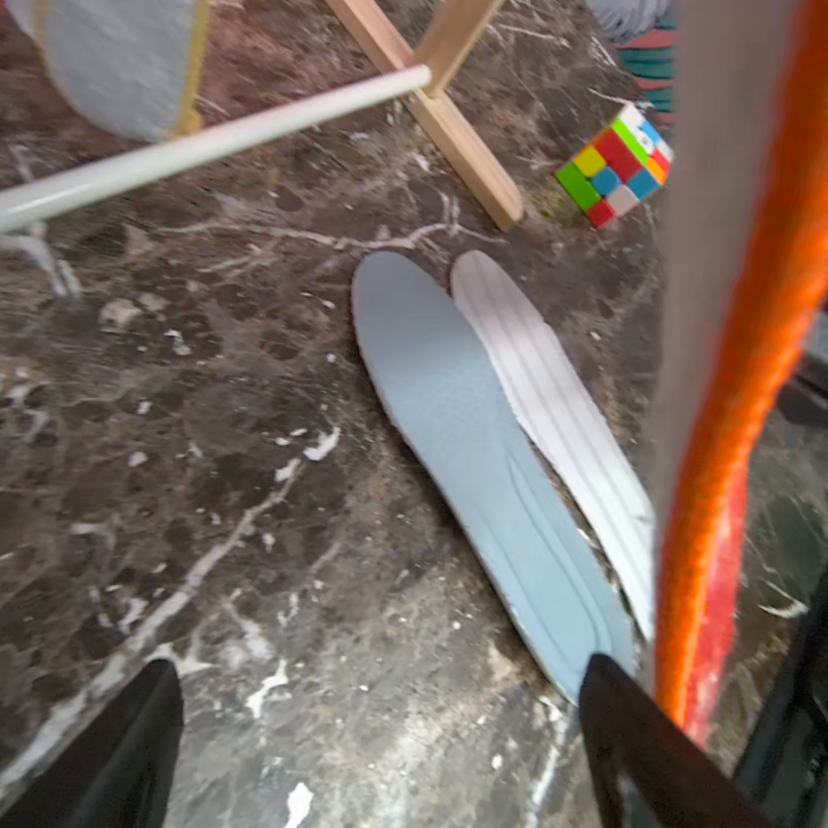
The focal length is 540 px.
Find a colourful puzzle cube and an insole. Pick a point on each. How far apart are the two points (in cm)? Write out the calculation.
Colourful puzzle cube: pixel (620, 169), depth ≈ 40.8 cm
Insole: pixel (423, 352), depth ≈ 29.3 cm
Gap across the image ≈ 21.0 cm
Depth gap = 40.8 - 29.3 = 11.5 cm
Straight-line distance = sqrt(gap across the image^2 + depth gap^2) = sqrt(21.0^2 + 11.5^2) = 23.9 cm
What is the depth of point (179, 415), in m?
0.223
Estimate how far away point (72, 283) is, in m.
0.222
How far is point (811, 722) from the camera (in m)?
0.338
